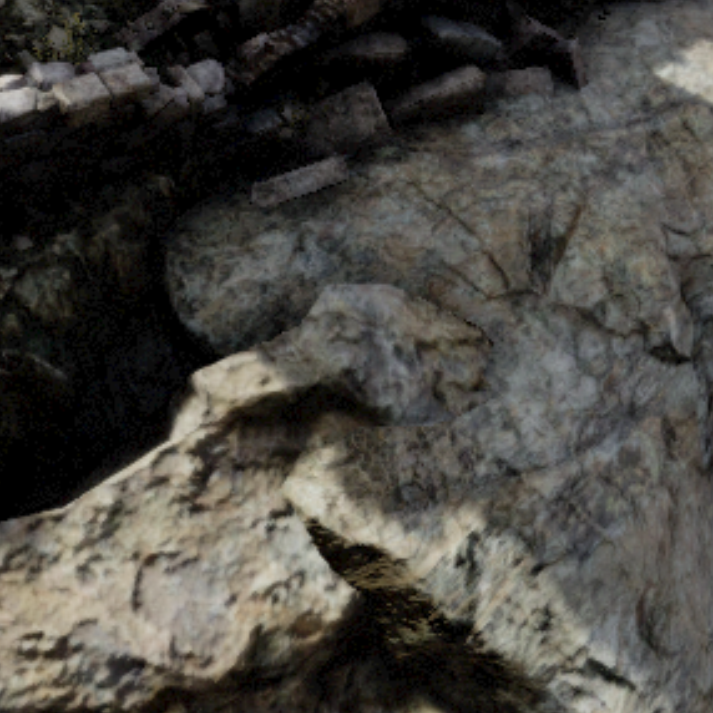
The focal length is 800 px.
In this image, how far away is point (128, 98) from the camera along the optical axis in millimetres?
3547

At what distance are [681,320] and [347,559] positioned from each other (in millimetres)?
2734

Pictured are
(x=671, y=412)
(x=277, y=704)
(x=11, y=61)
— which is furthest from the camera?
(x=671, y=412)

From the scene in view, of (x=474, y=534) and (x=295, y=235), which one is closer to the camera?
(x=474, y=534)

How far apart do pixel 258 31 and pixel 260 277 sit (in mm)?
1602

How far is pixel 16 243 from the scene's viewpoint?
372cm

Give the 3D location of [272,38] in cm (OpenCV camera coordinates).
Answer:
(-49, -184, 446)

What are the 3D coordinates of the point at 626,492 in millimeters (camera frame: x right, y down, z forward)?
(1460, 718, 4461)

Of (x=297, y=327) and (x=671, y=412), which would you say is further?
(x=671, y=412)

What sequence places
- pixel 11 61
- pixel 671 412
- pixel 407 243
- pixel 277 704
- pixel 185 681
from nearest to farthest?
1. pixel 185 681
2. pixel 277 704
3. pixel 11 61
4. pixel 407 243
5. pixel 671 412

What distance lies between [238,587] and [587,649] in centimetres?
172

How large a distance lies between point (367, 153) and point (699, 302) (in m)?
2.55

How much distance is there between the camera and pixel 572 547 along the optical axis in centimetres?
410

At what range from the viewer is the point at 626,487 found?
4.49 metres

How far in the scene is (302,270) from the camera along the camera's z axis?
439 centimetres

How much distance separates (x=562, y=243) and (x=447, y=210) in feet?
2.49

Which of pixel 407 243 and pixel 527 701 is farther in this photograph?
pixel 407 243

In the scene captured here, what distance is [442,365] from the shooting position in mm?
4167

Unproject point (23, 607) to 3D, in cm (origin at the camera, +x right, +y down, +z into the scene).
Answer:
(-138, 102, 335)

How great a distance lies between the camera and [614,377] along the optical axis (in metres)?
4.84

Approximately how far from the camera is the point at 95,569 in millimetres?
3459

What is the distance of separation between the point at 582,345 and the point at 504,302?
0.57m

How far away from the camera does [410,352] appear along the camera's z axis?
13.5 feet
